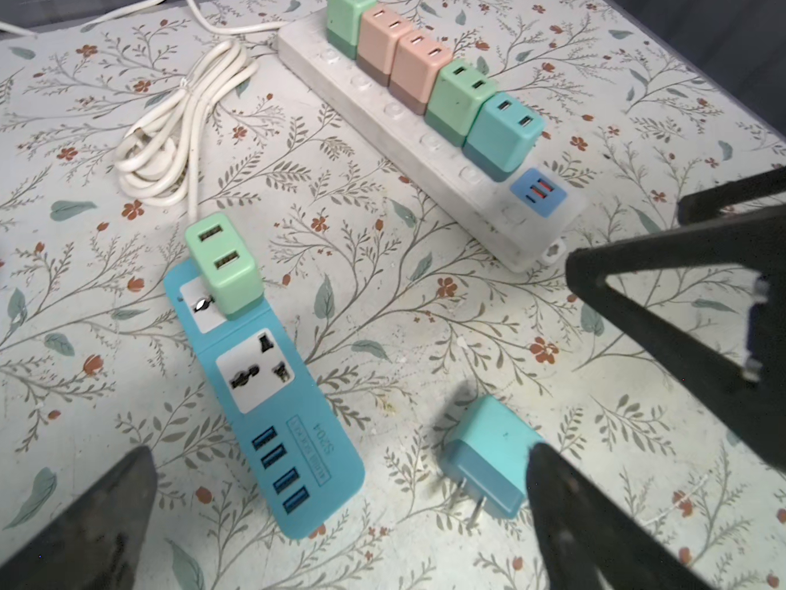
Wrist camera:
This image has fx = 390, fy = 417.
In Hebrew reading order, which of the blue power strip at (295, 443) or the light-blue square socket block at (486, 455) would be read first?
a) the light-blue square socket block b) the blue power strip
-> a
Rotate the picture 270 degrees clockwise. Does the light-blue square socket block at (486, 455) end up below or above the plug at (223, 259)?
a) below b) above
-> b
Panning a tight window horizontally from the long white power strip at (517, 226) toward the plug: is that a pan to the left or right?
a) right b) left
-> b
After a left-right flip of the image, is the long white power strip at (517, 226) to the left or right of the blue power strip at (295, 443)?
a) left b) right
-> a
